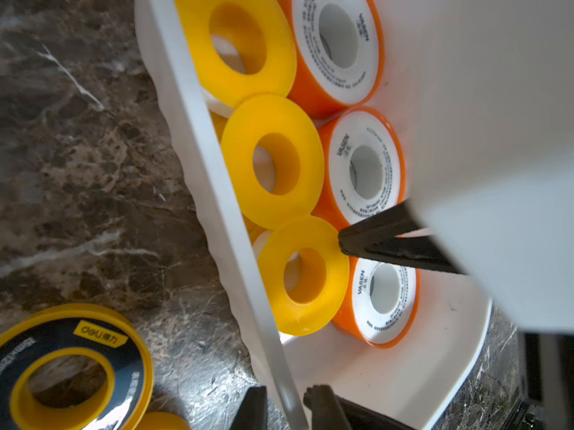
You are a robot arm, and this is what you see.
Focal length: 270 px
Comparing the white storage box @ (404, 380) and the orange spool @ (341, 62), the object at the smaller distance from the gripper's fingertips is the white storage box.
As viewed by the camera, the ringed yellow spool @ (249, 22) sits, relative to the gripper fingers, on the left.
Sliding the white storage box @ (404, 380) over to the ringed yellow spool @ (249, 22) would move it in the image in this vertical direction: up.
